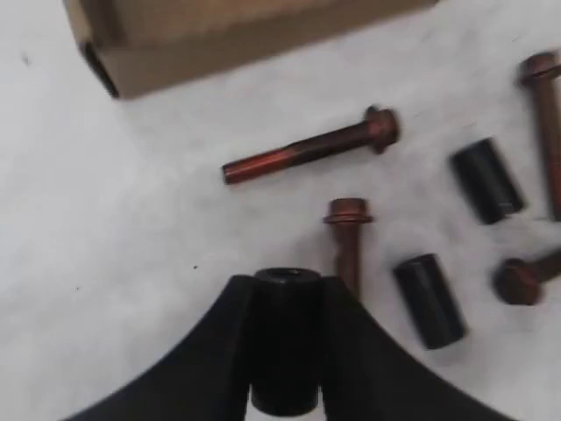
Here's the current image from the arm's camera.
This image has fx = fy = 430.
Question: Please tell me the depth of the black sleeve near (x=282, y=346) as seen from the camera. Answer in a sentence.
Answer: Along the camera's viewing axis, the black sleeve near (x=282, y=346) is 10.3 cm out.

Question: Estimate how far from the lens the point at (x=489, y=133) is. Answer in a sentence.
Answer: The estimated depth of the point at (x=489, y=133) from the camera is 20.0 cm.

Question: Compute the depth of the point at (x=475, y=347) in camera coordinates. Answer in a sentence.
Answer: The camera is separated from the point at (x=475, y=347) by 18.5 cm.

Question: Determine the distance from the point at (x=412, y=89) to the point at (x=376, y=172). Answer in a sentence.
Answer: Going straight from the point at (x=412, y=89) to the point at (x=376, y=172) covers 4.3 cm.

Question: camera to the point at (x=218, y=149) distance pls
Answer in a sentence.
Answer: The point at (x=218, y=149) is at a depth of 18.8 cm.

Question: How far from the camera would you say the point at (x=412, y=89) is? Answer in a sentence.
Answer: The distance from the camera to the point at (x=412, y=89) is 20.0 cm.

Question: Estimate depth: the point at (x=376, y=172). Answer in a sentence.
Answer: The camera is separated from the point at (x=376, y=172) by 19.3 cm.

